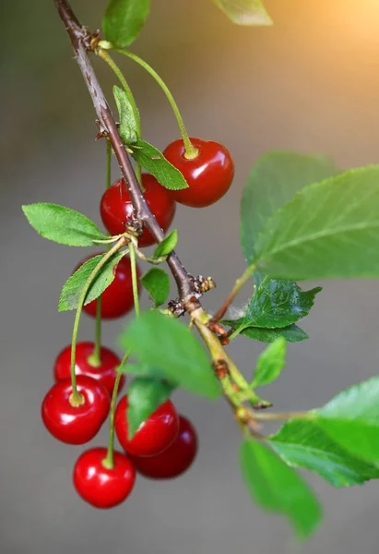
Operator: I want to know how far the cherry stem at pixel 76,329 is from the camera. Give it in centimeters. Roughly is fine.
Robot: 27 cm.
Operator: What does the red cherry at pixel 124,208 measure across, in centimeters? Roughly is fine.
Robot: 2 cm.
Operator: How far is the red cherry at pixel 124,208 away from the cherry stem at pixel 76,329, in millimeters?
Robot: 41 mm.
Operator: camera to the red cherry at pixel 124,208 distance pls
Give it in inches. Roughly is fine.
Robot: 11 in.
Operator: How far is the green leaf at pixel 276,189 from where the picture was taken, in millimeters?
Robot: 242 mm.
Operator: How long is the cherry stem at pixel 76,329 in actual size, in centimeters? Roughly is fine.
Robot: 5 cm.
